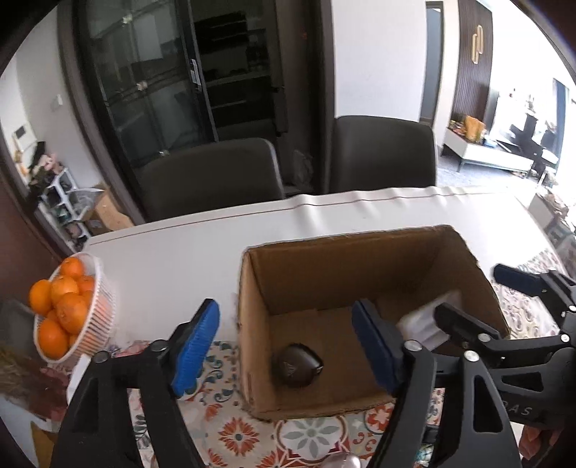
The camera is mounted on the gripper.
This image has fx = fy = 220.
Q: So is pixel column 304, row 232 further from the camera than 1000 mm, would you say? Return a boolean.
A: false
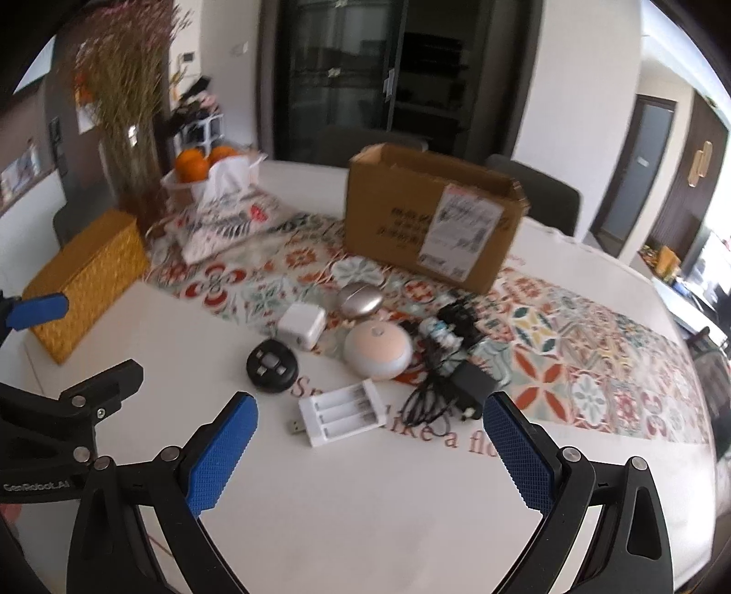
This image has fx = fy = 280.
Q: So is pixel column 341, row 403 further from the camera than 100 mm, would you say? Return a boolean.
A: true
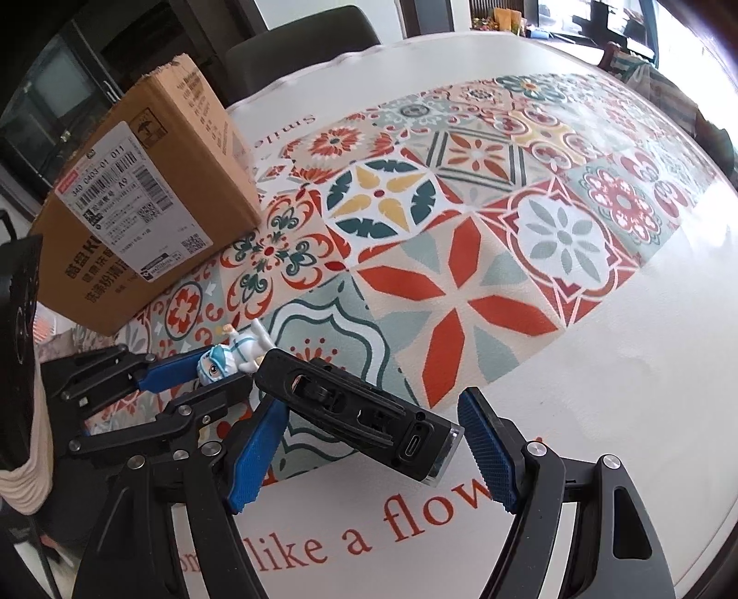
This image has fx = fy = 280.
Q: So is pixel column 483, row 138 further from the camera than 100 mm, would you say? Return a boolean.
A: true
